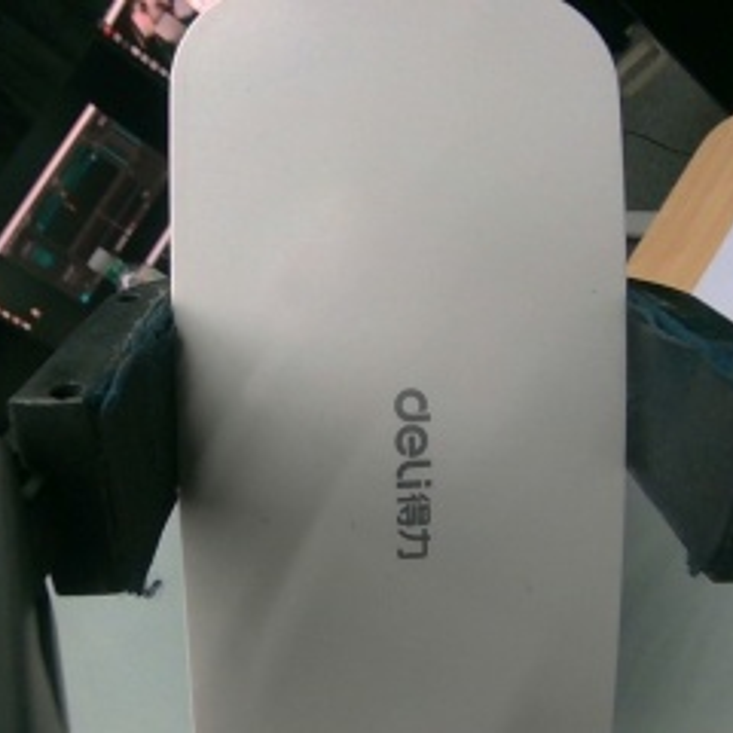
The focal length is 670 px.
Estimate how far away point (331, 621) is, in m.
0.096
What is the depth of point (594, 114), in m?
0.088
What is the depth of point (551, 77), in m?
0.087
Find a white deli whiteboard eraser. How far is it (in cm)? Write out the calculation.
Pixel: (398, 282)
Edges: (181, 366), (621, 366)
Apparent span = 621 - 181 = 440 px
True span ≈ 6.1 cm
Distance from the camera = focal length · true span / apparent span = 670 · 6.1 / 440 = 9.3 cm
